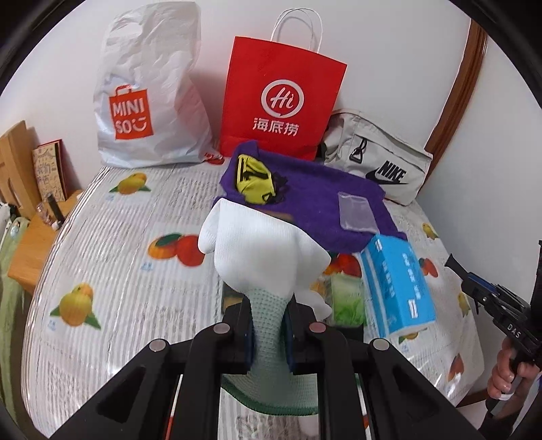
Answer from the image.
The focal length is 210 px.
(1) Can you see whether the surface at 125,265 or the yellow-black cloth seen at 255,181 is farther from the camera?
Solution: The yellow-black cloth seen at 255,181.
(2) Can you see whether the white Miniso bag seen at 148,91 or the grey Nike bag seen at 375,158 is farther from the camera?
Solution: The grey Nike bag.
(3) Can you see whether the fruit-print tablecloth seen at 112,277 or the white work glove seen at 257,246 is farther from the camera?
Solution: The fruit-print tablecloth.
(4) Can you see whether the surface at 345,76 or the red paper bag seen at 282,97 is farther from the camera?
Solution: The surface at 345,76.
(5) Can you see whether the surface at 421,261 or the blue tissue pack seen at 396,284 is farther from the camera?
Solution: The surface at 421,261.
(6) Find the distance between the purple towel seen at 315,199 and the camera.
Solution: Roughly 40.4 centimeters.
